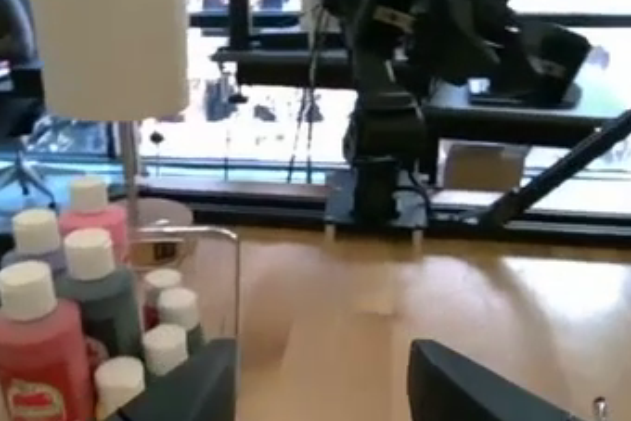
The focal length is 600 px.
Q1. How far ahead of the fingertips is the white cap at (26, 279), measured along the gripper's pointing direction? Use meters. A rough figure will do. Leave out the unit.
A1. 0.19

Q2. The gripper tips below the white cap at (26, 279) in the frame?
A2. yes

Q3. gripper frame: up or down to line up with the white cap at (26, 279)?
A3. down

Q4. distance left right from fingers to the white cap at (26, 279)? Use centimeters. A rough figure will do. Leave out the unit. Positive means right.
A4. -13

